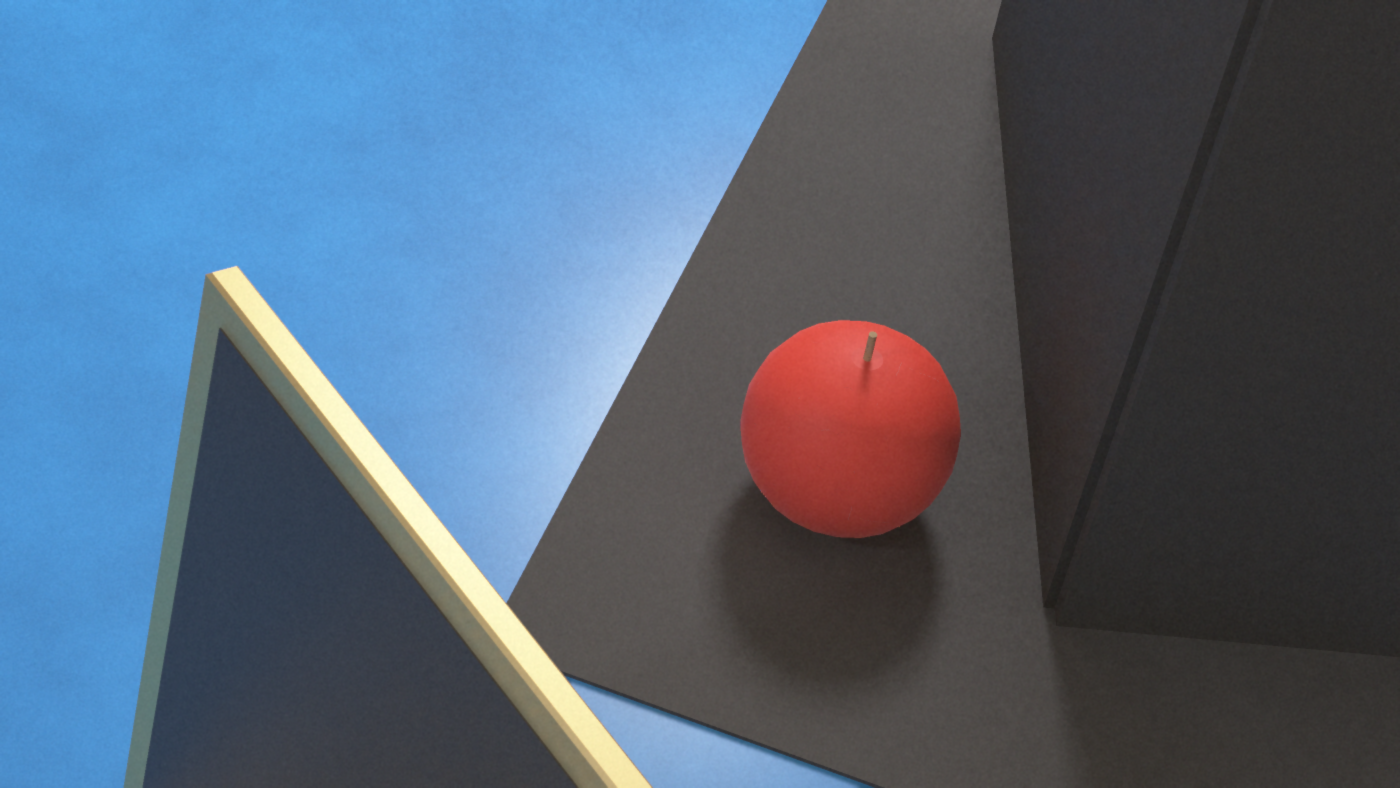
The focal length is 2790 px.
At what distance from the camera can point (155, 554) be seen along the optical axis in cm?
81.9

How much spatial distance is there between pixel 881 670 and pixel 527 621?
0.345ft

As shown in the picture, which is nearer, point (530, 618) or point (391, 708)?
point (391, 708)

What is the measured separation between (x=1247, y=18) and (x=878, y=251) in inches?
10.95

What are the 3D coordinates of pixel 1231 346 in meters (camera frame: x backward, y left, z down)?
(-0.753, -0.144, -0.013)

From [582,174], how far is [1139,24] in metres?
0.23

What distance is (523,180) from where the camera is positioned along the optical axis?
3.116 feet

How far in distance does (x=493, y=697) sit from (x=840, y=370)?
287 mm

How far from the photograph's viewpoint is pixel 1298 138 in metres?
0.70

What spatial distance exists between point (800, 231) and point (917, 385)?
0.14 m

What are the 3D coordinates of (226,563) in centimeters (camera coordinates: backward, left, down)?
(-63.5, 10.8, 3.9)

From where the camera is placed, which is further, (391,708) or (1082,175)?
(1082,175)

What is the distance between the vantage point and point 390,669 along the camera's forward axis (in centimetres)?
58.4

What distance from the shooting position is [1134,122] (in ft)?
2.58

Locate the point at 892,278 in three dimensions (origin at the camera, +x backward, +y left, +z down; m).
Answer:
(-0.937, -0.065, -0.039)

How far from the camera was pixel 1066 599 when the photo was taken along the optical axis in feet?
2.73

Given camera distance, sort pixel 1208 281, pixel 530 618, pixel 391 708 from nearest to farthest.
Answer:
1. pixel 391 708
2. pixel 1208 281
3. pixel 530 618

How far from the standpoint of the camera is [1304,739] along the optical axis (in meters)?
0.82

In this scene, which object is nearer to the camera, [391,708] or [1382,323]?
[391,708]

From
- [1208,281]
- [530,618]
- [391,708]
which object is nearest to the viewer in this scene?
[391,708]

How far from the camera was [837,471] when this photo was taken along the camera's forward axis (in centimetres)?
81.4

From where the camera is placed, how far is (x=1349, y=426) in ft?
2.54

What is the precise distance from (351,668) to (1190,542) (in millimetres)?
305
